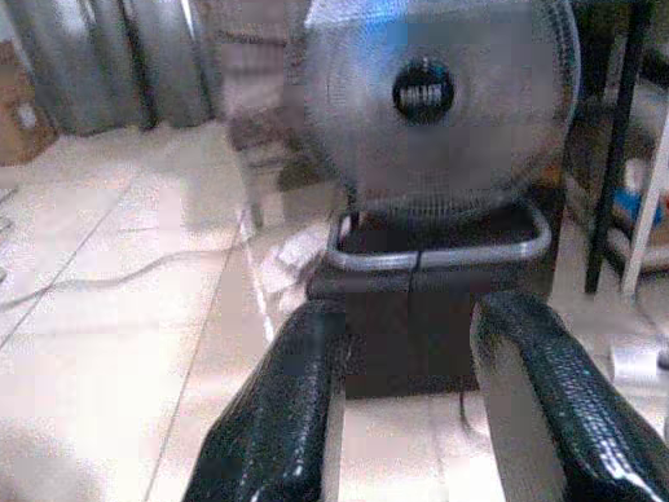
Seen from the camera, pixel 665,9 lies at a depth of 38.6in.
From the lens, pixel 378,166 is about 34.7in away.
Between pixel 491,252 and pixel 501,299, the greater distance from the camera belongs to pixel 491,252.
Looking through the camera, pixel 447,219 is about 36.5in away.
